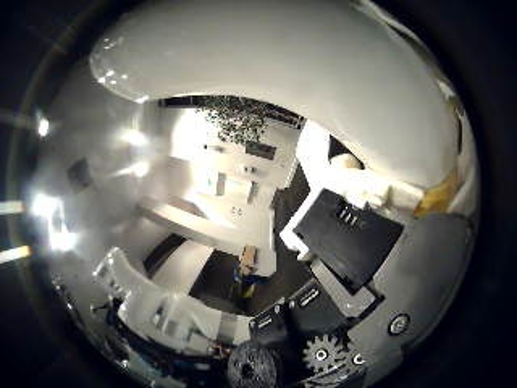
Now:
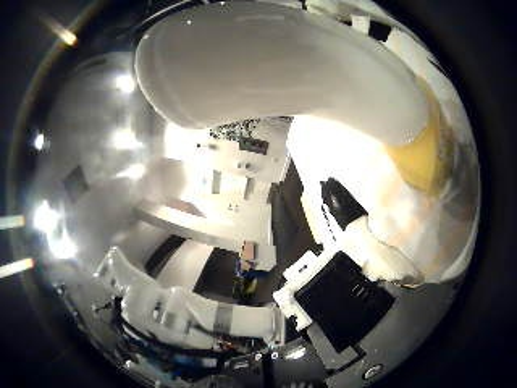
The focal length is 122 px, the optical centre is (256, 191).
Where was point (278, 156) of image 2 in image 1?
[285, 162]
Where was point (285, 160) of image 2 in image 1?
[291, 167]
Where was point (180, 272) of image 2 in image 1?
[178, 272]
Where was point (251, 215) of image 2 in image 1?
[253, 220]
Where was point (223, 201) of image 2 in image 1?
[227, 203]
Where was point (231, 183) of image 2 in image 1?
[236, 186]
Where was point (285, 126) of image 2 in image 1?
[294, 133]
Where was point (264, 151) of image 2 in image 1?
[270, 156]
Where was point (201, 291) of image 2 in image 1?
[199, 293]
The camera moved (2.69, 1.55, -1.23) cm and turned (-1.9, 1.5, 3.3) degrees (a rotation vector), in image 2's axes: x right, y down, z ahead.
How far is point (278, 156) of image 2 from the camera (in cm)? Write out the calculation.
Same point in image 1: (285, 162)
Lens distortion: small
With the camera's turn undone = (285, 162) rotated by (1.9, -1.5, -3.3) degrees = (280, 156)
Parallax in x = 280 - 278 = 2 px, too small to triangulate
Depth ≈ 304.3 cm
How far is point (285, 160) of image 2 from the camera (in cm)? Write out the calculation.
Same point in image 1: (291, 167)
Lens distortion: small
With the camera's turn undone = (291, 167) rotated by (1.9, -1.5, -3.3) degrees = (286, 161)
Parallax in x = 286 - 285 = 1 px, too small to triangulate
Depth ≈ 309.9 cm
